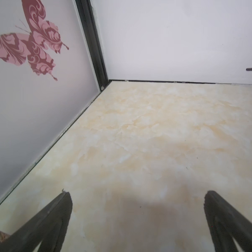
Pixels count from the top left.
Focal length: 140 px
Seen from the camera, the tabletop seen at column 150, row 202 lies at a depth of 0.193 meters.
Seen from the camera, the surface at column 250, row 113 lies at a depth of 0.286 meters.
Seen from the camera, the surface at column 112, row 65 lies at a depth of 0.507 meters.
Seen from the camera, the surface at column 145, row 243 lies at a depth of 0.163 meters.
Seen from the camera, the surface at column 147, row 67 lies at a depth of 0.466 meters.
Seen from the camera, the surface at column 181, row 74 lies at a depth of 0.438 meters.
